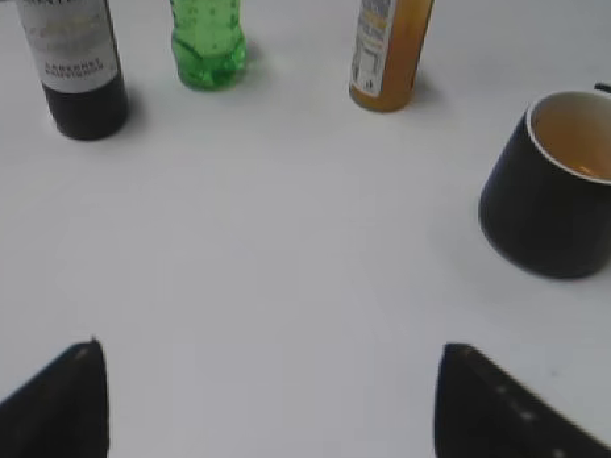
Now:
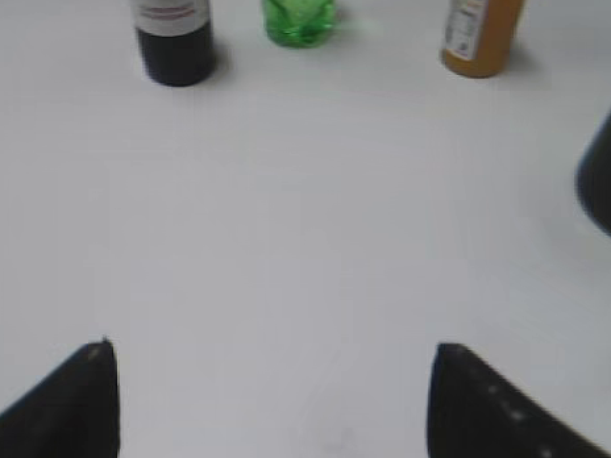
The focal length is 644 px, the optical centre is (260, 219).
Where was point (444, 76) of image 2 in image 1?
[353, 112]
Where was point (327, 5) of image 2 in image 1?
[237, 46]
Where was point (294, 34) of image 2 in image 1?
[207, 78]
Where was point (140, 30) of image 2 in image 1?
[48, 88]
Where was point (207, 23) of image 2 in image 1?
[117, 74]
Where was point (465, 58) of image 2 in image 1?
[372, 95]
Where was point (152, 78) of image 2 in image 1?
[63, 133]
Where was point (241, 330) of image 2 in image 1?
[173, 393]
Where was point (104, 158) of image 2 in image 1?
[21, 221]
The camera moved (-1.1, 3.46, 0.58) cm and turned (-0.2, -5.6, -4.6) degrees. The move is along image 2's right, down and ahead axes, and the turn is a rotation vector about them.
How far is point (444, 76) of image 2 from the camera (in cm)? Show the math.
Same point in image 1: (353, 112)
Lens distortion: small
With the camera's turn undone = (353, 112) rotated by (0.2, 5.6, 4.6) degrees = (427, 118)
Parallax in y = 118 - 76 = 42 px
Pixels from centre = 118 - 219 = -101 px
Depth = (focal length * move down - pixels from centre * move ahead) / parallax = (644 * 3.46 - (-101) * 0.58) / 42 = (2228.24 - (-58.58)) / 42 = 2286.82 / 42 = 54.4 cm
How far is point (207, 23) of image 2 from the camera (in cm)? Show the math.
Same point in image 1: (117, 74)
Lens distortion: small
With the camera's turn undone = (117, 74) rotated by (0.2, 5.6, 4.6) degrees = (194, 66)
Parallax in y = 66 - 23 = 43 px
Pixels from centre = 66 - 219 = -153 px
Depth = (focal length * move down - pixels from centre * move ahead) / parallax = (644 * 3.46 - (-153) * 0.58) / 43 = (2228.24 - (-88.74)) / 43 = 2316.98 / 43 = 53.9 cm
